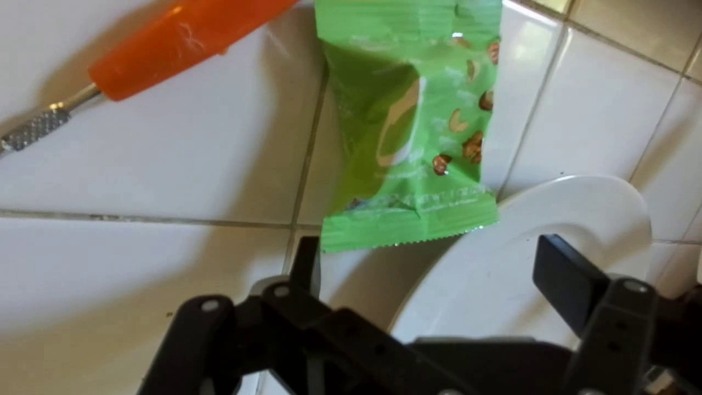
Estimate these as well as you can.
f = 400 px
1. what is distance of pixel [375, 30] to the camera
(in cm)
about 13.6 cm
2. what is distance of pixel [179, 342] to the camera
(in cm)
about 9.4 cm
3. what is distance of pixel [594, 333] to the camera
(in cm)
about 8.9 cm
4. what is distance of pixel [599, 342] to the camera
(in cm)
about 8.6 cm
